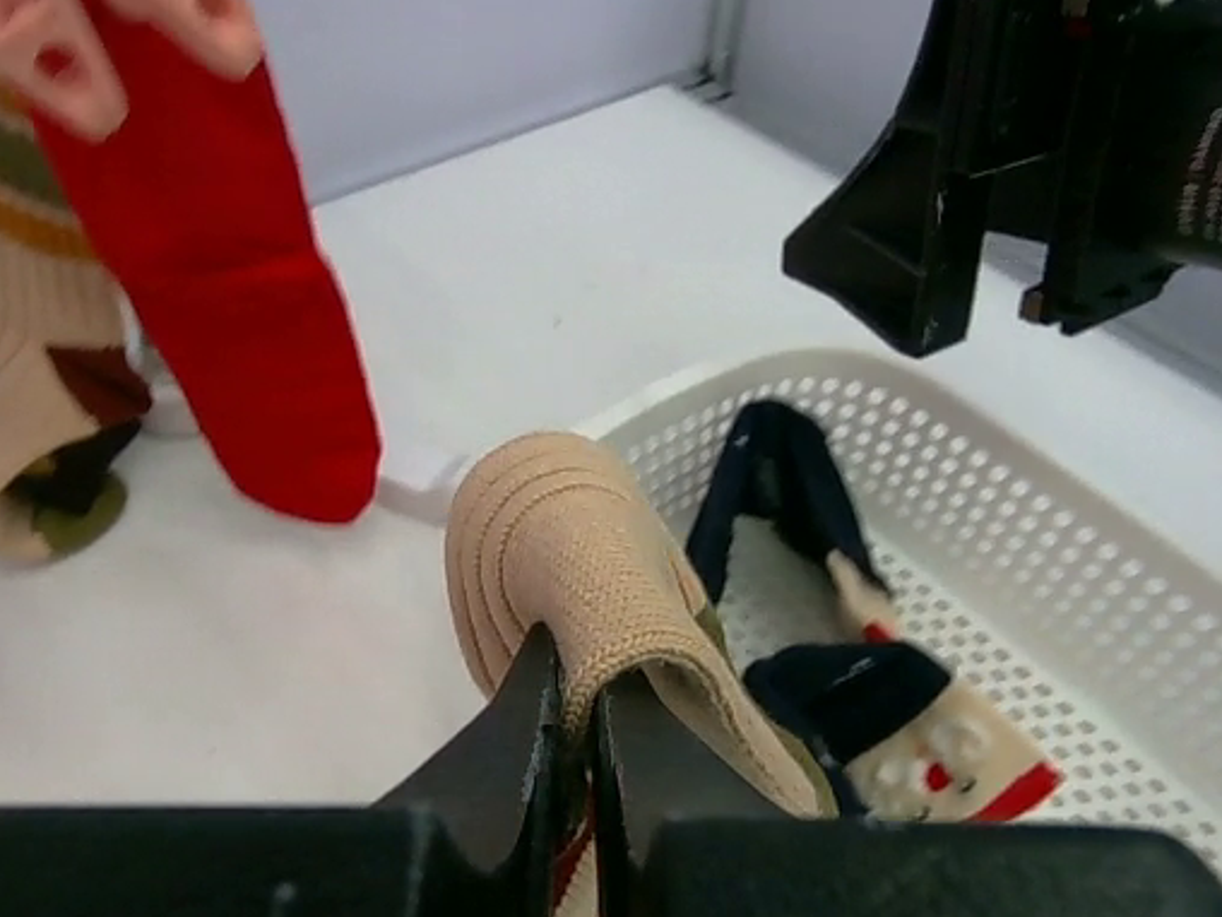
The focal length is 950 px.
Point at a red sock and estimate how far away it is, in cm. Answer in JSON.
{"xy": [188, 200], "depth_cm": 31.4}
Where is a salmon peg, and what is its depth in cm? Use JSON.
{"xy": [27, 32], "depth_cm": 23.9}
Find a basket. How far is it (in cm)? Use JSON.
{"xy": [1194, 723], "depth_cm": 40.3}
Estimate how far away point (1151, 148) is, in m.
0.23
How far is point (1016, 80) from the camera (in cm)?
22.6
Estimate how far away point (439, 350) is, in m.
0.57
